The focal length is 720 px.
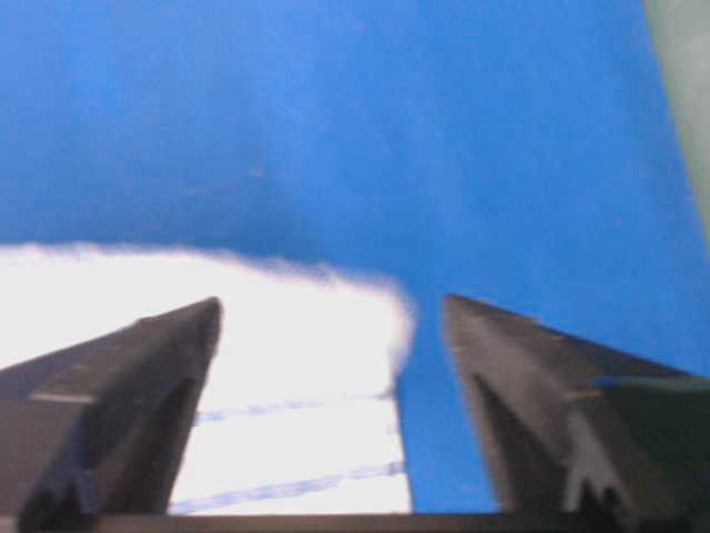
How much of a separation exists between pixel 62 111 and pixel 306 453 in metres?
0.144

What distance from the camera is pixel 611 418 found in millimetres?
83

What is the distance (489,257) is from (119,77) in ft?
0.483

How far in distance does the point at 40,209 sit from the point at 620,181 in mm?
210

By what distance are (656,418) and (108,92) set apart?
0.225 metres

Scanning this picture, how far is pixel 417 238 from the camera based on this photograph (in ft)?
0.848

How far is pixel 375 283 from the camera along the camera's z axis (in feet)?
0.829

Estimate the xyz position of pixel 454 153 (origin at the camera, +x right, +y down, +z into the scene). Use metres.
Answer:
(0.039, -0.046, 0.268)

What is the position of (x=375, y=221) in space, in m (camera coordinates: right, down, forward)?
(0.009, -0.020, 0.258)

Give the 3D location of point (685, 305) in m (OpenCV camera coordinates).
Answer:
(0.125, 0.011, 0.268)

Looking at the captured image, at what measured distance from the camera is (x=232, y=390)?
23.7cm

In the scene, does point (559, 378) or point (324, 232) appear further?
point (324, 232)

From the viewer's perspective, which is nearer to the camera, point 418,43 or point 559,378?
point 559,378

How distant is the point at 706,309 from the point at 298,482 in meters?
0.163

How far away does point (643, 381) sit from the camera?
9.1cm

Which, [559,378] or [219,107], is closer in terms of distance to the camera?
[559,378]

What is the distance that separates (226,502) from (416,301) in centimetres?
9.2

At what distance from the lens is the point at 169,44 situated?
0.262 m

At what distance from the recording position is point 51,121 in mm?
249

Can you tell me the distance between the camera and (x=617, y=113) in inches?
11.07

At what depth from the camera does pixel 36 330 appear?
0.758ft
